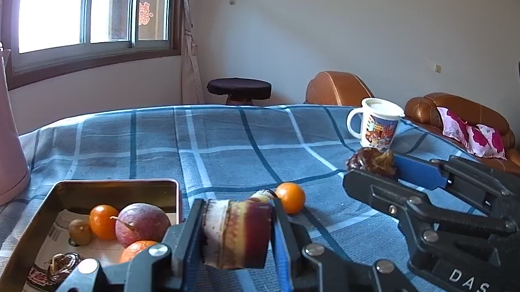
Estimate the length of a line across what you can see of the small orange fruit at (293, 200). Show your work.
True span ≈ 3.8 cm
Opposite edges: (284, 182), (299, 210)
Span in pixels = √((299 − 284)² + (210 − 182)²) = 32 px
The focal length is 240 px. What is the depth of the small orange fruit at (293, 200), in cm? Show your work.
Distance = focal length × true span / span in pixels = 240 × 3.8 / 32 = 28.5 cm
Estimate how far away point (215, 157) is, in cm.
37.8
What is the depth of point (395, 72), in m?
2.120
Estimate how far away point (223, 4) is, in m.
2.267
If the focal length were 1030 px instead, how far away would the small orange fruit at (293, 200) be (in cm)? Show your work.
Distance = focal length × true span / span in pixels = 1030 × 3.8 / 32 = 122.3 cm
